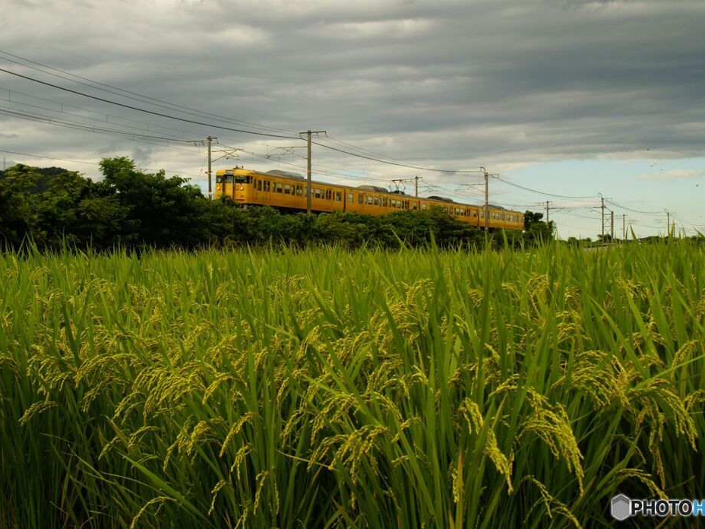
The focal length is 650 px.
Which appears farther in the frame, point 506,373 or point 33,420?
point 33,420

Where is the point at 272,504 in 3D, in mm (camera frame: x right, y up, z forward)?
(-251, -750, 2025)

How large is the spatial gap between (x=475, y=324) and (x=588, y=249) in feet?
7.22

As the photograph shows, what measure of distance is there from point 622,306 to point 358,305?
1.04m

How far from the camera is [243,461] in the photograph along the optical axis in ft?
6.71

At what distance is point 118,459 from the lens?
268 cm

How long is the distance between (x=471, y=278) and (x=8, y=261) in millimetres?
5139

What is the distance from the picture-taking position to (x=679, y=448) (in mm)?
1845

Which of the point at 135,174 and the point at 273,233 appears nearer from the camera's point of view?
the point at 135,174

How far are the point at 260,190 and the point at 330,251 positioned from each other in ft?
105

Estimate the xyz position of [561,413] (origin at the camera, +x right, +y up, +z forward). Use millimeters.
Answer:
(556, -396, 1721)

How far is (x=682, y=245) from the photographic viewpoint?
13.6 ft

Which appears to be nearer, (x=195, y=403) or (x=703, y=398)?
(x=703, y=398)

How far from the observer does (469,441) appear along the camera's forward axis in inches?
67.2

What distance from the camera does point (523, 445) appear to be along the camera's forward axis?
1.73m

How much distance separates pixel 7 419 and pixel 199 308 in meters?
1.06

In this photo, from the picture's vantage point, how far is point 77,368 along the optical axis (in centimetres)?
281

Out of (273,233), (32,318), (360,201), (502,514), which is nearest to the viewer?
(502,514)

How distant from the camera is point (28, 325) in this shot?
347 centimetres

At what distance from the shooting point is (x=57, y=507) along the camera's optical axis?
2783mm

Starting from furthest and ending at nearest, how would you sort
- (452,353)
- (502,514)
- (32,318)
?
1. (32,318)
2. (452,353)
3. (502,514)

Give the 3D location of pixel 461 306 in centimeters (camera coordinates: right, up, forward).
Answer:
(41, -16, 243)

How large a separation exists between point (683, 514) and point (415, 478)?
0.78 m
